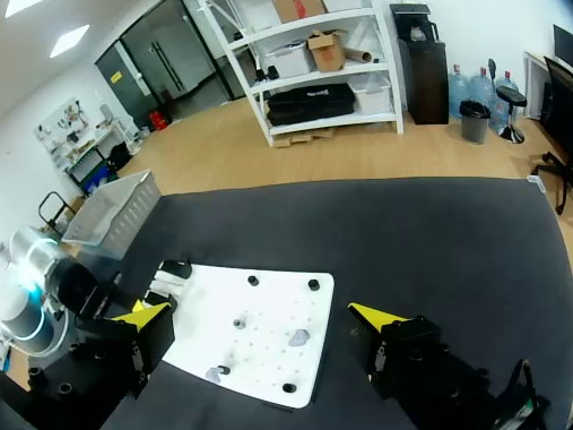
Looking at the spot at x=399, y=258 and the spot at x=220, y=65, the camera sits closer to the spot at x=399, y=258.
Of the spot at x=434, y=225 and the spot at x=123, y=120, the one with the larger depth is the spot at x=123, y=120.
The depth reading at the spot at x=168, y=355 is ten inches.
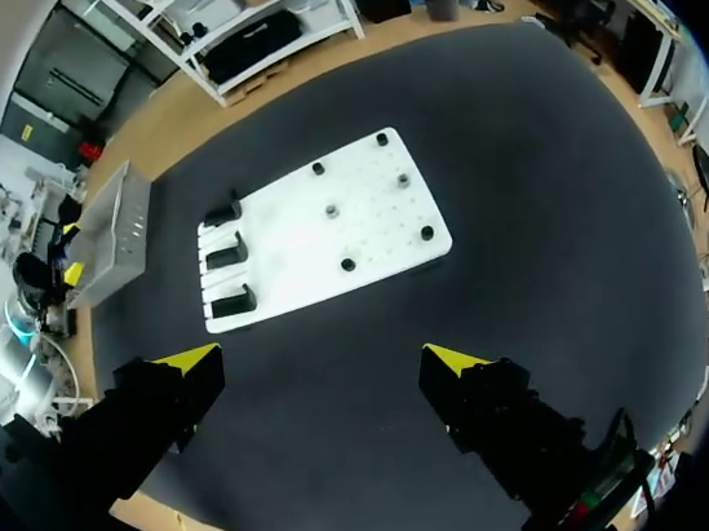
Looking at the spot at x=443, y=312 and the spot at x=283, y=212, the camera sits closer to the spot at x=443, y=312.
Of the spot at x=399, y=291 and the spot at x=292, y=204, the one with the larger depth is the spot at x=292, y=204.
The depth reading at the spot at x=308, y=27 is fifty-one inches.
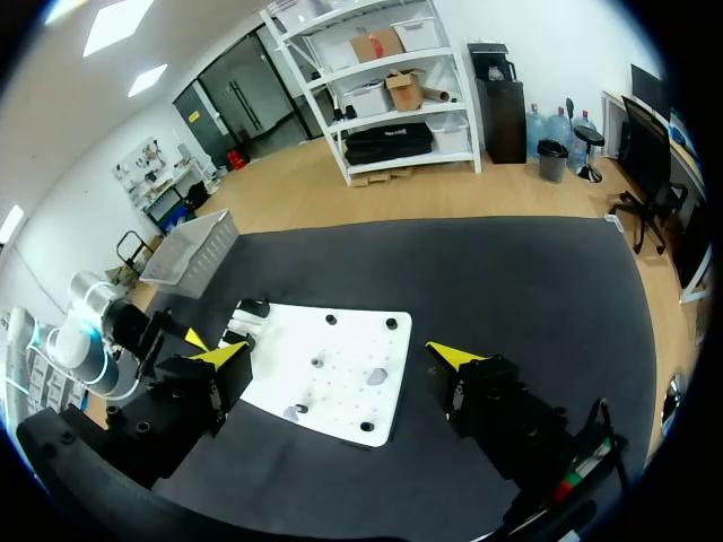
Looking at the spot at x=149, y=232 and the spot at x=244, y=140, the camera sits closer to the spot at x=149, y=232.
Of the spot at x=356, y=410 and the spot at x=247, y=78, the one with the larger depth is the spot at x=247, y=78.
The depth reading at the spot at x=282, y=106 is one hundred twenty-six inches.
